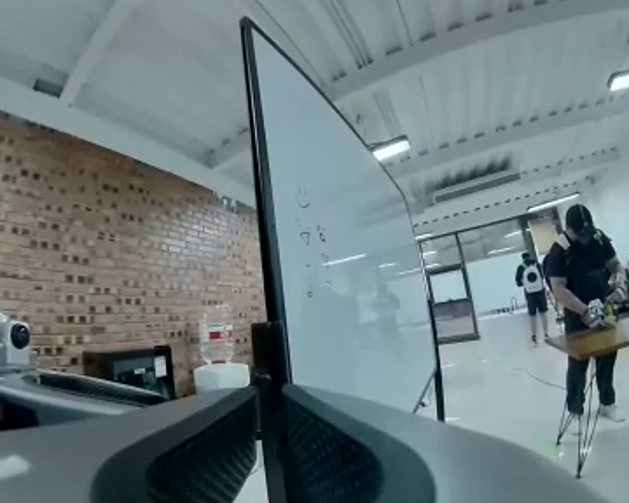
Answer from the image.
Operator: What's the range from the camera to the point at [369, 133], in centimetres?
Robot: 250.9 cm
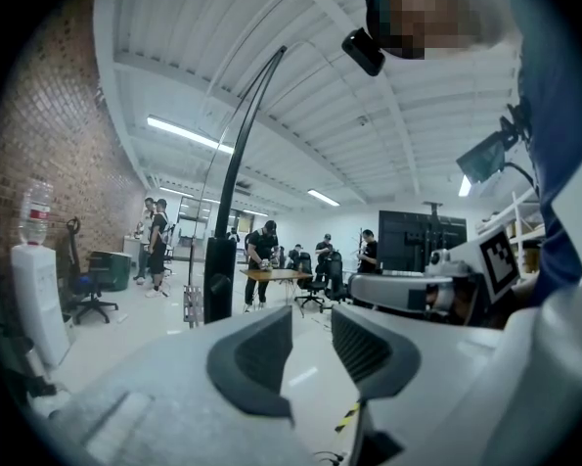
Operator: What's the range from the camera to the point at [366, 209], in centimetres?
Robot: 361.0 cm
